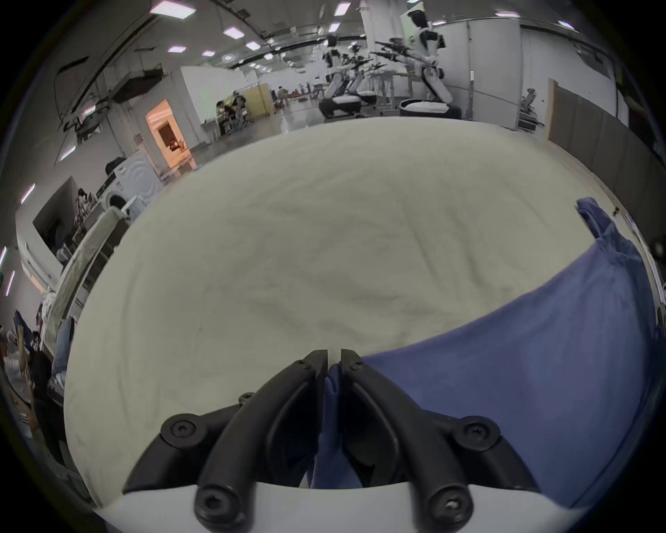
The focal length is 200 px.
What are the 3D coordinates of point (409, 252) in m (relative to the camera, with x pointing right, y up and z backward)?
(0.067, 0.014, -0.165)

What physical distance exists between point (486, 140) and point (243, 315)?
655mm

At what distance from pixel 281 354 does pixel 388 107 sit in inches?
174.46

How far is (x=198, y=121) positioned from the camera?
408.7 centimetres

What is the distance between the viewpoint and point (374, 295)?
0.146 meters

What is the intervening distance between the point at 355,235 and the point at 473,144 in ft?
1.404

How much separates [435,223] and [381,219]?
5.7 centimetres

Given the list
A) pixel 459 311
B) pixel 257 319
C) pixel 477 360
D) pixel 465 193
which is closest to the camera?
pixel 477 360

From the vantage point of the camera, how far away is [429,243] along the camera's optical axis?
0.548 feet

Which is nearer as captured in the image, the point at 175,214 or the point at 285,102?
the point at 175,214

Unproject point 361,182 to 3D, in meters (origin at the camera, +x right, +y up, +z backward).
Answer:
(0.038, 0.118, -0.255)

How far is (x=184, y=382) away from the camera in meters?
0.120

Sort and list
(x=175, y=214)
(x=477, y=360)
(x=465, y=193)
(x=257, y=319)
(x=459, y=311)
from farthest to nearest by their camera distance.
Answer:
(x=175, y=214), (x=465, y=193), (x=257, y=319), (x=459, y=311), (x=477, y=360)

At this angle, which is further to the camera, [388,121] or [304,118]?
[304,118]

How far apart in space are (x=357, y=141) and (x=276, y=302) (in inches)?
15.57

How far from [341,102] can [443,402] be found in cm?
367.2

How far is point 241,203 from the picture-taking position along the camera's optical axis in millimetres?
285

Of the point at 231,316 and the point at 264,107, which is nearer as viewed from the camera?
the point at 231,316

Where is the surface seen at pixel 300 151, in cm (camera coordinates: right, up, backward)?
(-7.6, 26.6, -39.8)

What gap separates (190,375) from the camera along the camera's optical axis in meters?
0.125

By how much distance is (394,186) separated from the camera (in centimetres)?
23.4

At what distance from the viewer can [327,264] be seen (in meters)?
0.174

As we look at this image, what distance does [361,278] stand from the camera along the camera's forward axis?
0.157m
